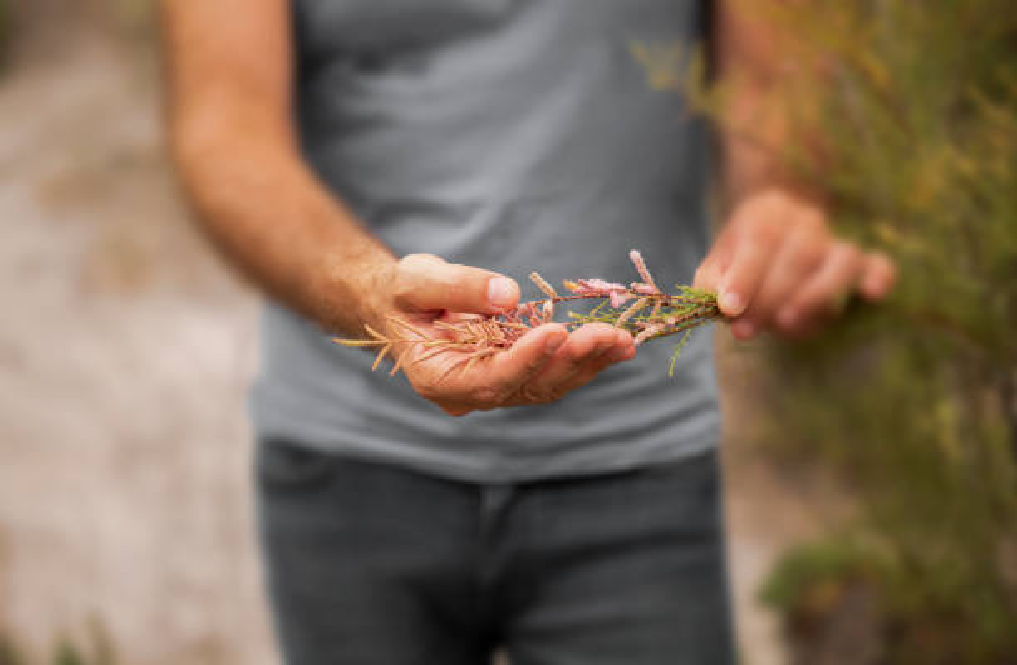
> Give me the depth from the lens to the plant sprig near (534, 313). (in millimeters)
Approximately 695 mm.
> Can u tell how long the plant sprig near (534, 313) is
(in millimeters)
Approximately 190 mm.
